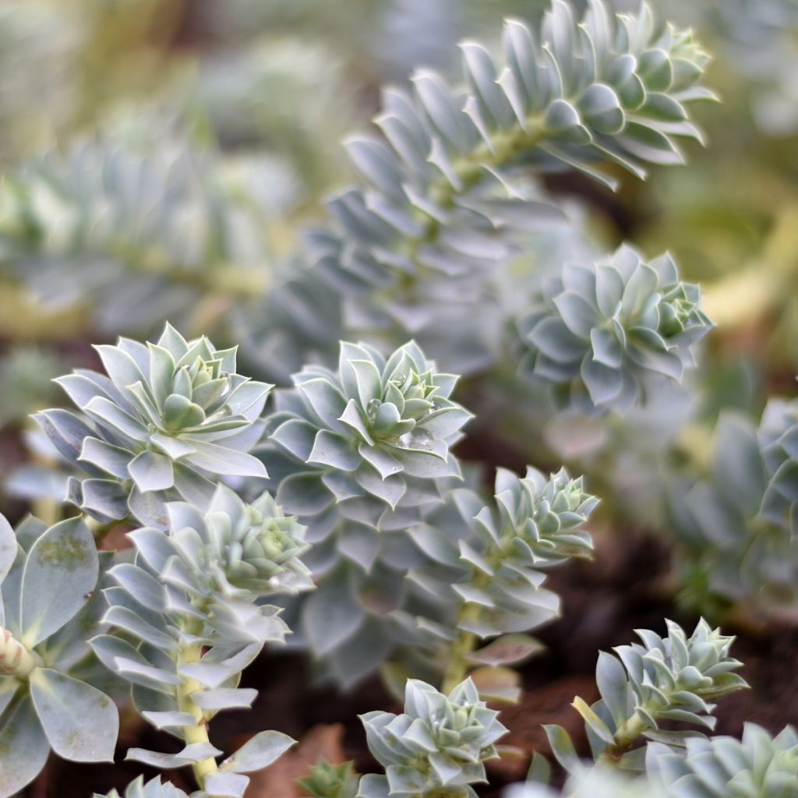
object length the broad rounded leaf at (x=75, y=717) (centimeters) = 2.9
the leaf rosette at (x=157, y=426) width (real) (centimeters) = 5.2
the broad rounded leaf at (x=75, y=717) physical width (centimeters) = 1.8
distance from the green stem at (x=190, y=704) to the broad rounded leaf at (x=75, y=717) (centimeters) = 3.0
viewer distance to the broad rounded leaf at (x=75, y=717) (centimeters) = 33.6
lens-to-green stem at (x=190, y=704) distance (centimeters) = 33.0
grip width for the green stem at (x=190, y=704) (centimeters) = 0.5
